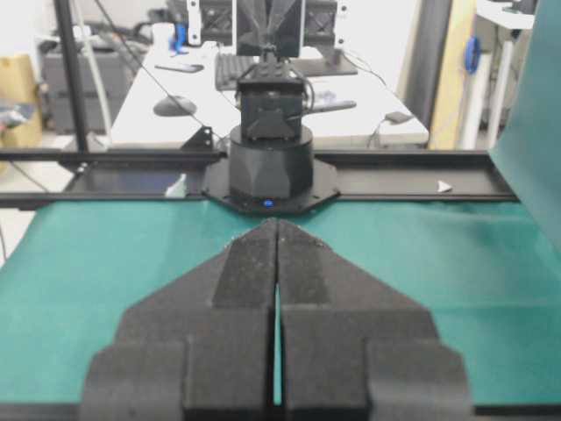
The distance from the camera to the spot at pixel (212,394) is 7.8 cm.
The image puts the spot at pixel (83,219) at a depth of 77.7 cm.
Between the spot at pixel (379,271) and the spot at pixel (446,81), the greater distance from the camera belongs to the spot at pixel (446,81).
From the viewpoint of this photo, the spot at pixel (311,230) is 76.4 cm away.
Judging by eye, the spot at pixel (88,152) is 95.3 cm from the camera.
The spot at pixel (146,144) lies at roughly 106.2 cm from the camera.
